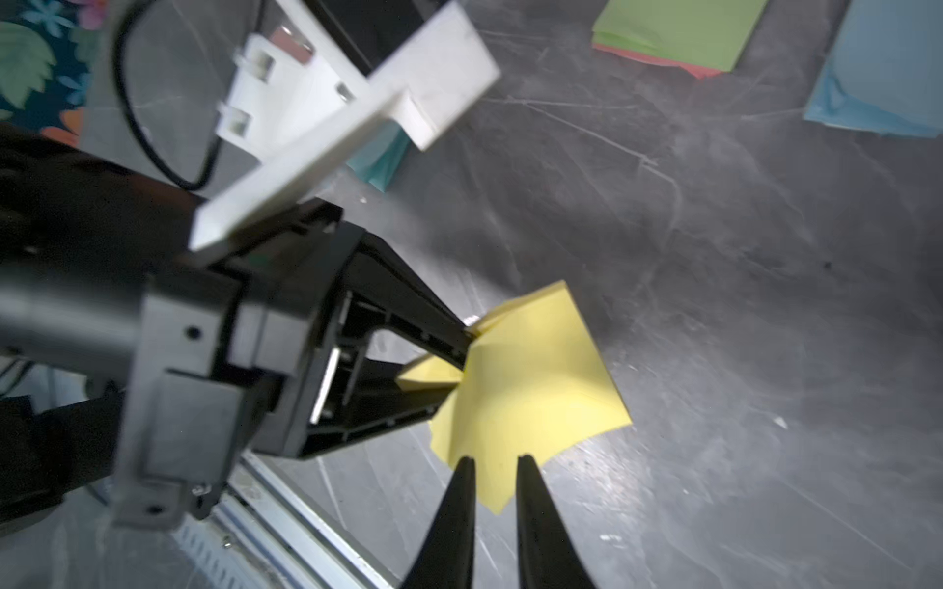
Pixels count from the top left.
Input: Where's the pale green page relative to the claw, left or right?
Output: Right
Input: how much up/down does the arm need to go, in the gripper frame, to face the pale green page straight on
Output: Up by 12 cm
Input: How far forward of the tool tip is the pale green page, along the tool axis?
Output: Roughly 15 cm
